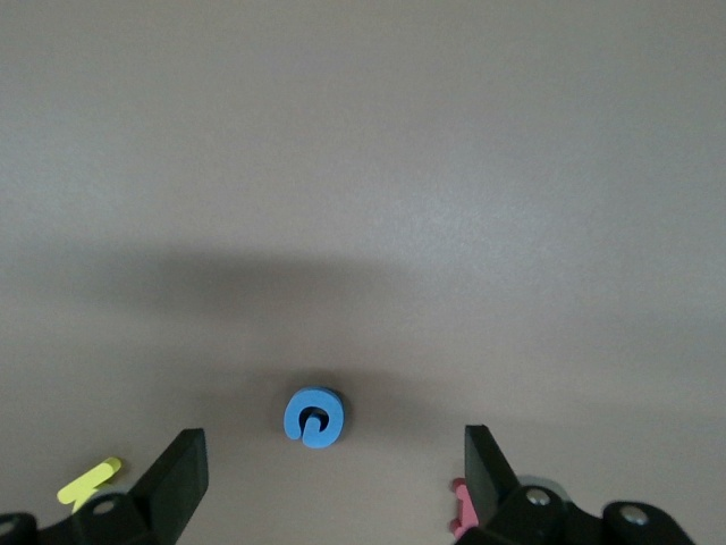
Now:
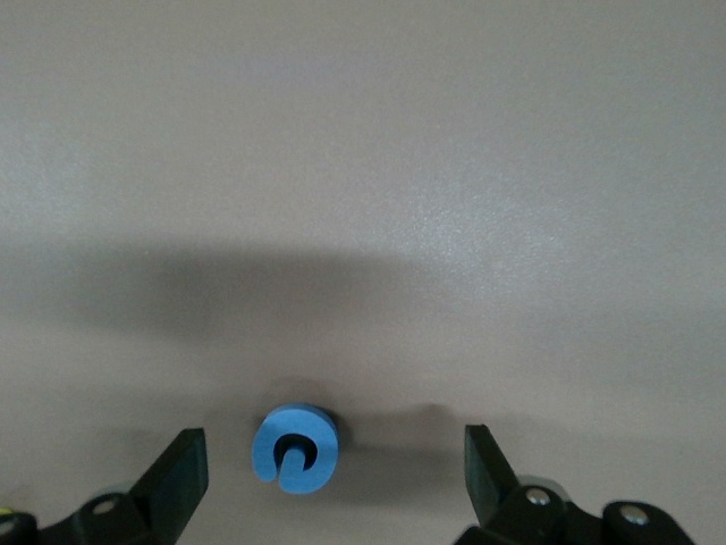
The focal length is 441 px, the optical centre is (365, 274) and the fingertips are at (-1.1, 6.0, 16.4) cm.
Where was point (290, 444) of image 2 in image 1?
[310, 413]
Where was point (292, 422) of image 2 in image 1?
[311, 398]
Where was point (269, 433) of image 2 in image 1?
[295, 405]
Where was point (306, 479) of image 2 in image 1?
[322, 438]
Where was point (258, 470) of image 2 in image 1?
[288, 431]
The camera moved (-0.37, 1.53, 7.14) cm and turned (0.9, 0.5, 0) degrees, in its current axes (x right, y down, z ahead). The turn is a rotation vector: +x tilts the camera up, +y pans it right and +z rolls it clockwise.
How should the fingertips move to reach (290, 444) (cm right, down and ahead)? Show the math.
Same point in image 1: (310, 413)
Lens distortion: small
Corrected for the turn = (310, 413) rotated by (-0.9, -0.5, 0) degrees = (306, 421)
Parallax in y = 421 − 444 = -23 px
Pixels from centre = 421 − 274 = 147 px
Depth = (focal length × move down − pixels from centre × move ahead) / parallax = (441 × 1.53 − 147 × 7.14) / (-23) = (674.73 − 1049.58) / (-23) = -374.85 / (-23) = 16.3 cm
Right of the camera = (x − centre x) × depth / focal length = (290 − 365) × 16.3 / 441 = -2.8 cm
Down from the camera = (y − centre y) × depth / focal length = (444 − 274) × 16.3 / 441 = 6.3 cm
From the fingertips = (right, down, depth) − fingertips = (-2.8, 6.3, 16.3) − (-1.1, 6.0, 16.4) = (-1.7, 0.3, -0.1) cm
Is that point where the fingertips would close? yes
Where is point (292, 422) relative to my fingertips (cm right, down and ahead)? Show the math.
Same point in image 1: (311, 398)
Lens distortion: small
Corrected for the turn = (311, 398) rotated by (-0.9, -0.5, 0) degrees = (307, 406)
Parallax in y = 406 − 422 = -16 px
Pixels from centre = 406 − 274 = 132 px
Depth = (focal length × move down − pixels from centre × move ahead) / parallax = (441 × 1.53 − 132 × 7.14) / (-16) = (674.73 − 942.48) / (-16) = -267.75 / (-16) = 16.7 cm
Right of the camera = (x − centre x) × depth / focal length = (292 − 365) × 16.7 / 441 = -2.8 cm
Down from the camera = (y − centre y) × depth / focal length = (422 − 274) × 16.7 / 441 = 5.6 cm
From the fingertips = (right, down, depth) − fingertips = (-2.8, 5.6, 16.7) − (-1.1, 6.0, 16.4) = (-1.7, -0.4, 0.3) cm
Is that point where the fingertips would close? yes
